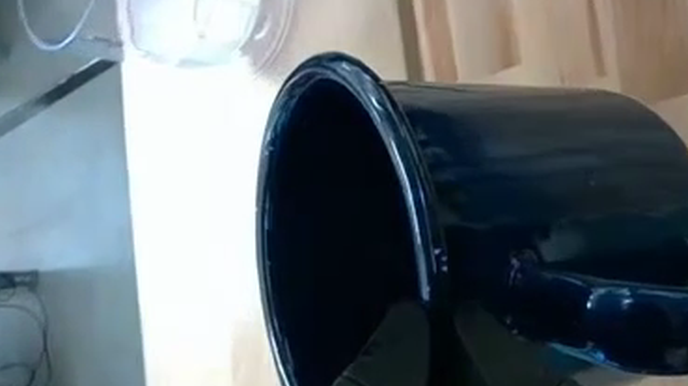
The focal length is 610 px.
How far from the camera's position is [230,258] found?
0.882 feet

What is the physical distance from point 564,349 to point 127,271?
2.35 metres

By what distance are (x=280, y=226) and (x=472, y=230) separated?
6.8 centimetres

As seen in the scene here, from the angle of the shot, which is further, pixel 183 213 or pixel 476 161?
pixel 183 213

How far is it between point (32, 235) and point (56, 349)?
54.4cm

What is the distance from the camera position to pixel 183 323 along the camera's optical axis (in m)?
0.29

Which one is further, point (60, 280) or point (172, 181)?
point (60, 280)

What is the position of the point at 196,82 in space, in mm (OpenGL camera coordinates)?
(-69, 52, -296)

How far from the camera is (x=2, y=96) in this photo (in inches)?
121.92

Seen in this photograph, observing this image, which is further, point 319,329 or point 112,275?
point 112,275

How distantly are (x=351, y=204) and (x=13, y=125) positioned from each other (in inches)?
127.84

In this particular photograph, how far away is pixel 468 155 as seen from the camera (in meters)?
0.12

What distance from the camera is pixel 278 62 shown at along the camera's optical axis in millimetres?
257

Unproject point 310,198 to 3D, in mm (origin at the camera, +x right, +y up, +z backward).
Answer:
(-9, -2, -163)

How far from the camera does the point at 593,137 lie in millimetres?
136

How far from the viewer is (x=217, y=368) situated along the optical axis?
272 millimetres

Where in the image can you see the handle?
[668,291]

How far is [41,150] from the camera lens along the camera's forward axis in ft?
9.15
